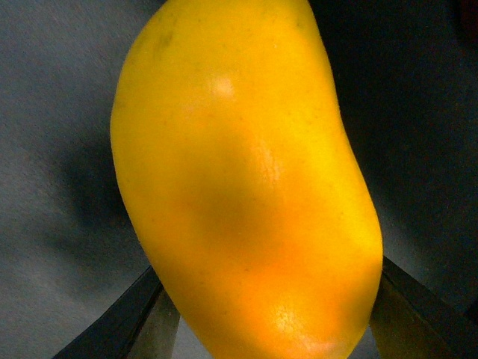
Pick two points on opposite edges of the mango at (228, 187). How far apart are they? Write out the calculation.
True size ≈ 5.6 cm
Edges: (130, 218), (351, 149)
Size in pixels = √((351 - 130)² + (218 - 149)²) = 232 px
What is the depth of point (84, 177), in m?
0.11
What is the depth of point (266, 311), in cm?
6.7
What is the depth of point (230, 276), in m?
0.07
